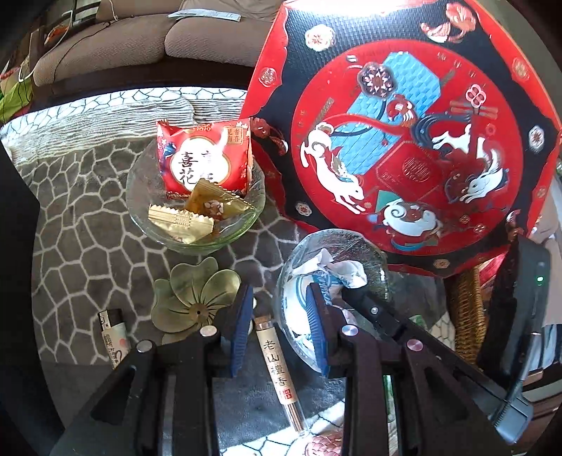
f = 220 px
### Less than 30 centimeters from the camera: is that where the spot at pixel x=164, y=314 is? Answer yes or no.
Yes

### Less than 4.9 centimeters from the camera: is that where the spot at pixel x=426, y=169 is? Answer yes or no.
No

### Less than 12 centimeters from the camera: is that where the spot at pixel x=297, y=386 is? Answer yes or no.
No

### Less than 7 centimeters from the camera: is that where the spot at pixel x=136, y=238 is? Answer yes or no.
No

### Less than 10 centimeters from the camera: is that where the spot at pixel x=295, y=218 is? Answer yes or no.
No

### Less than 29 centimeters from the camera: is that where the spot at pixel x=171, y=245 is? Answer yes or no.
Yes

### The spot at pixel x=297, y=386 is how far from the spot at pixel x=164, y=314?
12.7 centimeters

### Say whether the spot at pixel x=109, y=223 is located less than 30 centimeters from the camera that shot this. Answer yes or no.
Yes

